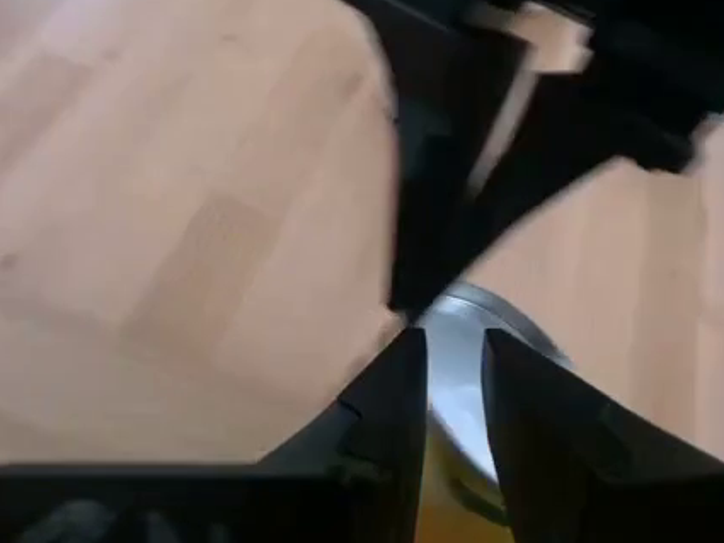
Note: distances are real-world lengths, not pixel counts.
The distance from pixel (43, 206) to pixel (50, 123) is 5.6cm.
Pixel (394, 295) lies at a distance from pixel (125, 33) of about 31.9cm.
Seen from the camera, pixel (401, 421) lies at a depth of 7.0cm.
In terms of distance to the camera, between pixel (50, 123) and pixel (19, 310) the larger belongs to pixel (50, 123).
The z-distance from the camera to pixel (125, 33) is 36.5cm.
